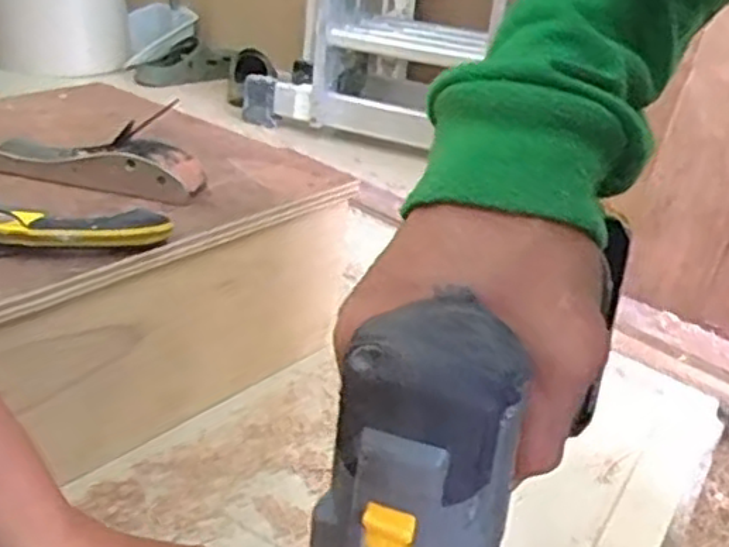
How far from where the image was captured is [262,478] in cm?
73.3

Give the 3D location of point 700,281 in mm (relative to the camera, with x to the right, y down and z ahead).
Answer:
(398, 9, 998)

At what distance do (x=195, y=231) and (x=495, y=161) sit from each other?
0.469m

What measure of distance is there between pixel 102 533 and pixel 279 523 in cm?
35.3

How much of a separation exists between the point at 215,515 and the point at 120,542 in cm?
34.9

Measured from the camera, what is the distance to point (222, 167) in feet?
2.800

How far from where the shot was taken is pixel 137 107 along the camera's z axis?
101.1 centimetres

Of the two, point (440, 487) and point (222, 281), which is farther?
point (222, 281)

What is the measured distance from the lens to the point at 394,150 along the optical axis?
159.1cm

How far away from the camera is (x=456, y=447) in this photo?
0.214 m

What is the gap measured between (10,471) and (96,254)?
1.076ft

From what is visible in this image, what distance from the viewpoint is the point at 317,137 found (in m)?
1.629

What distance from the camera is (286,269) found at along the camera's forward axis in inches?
32.49

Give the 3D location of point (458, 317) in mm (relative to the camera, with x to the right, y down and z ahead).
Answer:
(27, 13, 233)

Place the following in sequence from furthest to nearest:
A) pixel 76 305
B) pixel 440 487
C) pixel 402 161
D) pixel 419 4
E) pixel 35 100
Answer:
pixel 419 4 → pixel 402 161 → pixel 35 100 → pixel 76 305 → pixel 440 487

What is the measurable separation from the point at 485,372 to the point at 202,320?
0.572 metres

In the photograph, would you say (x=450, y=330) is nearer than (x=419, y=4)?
Yes

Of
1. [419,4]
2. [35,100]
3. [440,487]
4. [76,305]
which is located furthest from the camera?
[419,4]

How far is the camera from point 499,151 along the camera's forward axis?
0.270m

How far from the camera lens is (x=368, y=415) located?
0.218 m

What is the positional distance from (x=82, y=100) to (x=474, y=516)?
36.60 inches

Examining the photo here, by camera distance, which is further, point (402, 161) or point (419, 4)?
point (419, 4)

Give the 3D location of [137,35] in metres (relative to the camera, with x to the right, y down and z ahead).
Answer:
(-0.663, -0.694, 2.369)
